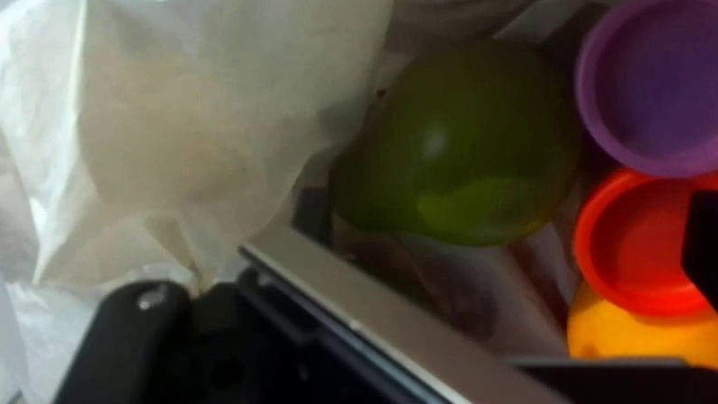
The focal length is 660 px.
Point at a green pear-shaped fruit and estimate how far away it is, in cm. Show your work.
Position in the image: (464, 143)
Opposite edges: (361, 128), (580, 154)
Size in the image = sqrt((580 - 361)^2 + (154 - 128)^2) = 221 px
Actual size ≈ 6.5 cm
Distance from the camera = focal length * actual size / size in the image = 660 * 6.5 / 221 = 19.4 cm
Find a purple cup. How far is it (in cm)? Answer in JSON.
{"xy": [679, 80], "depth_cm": 17.3}
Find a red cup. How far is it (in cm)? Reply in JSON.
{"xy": [631, 242], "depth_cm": 19.8}
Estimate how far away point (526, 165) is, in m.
0.180
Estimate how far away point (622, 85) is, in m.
0.176
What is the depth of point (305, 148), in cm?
19.4
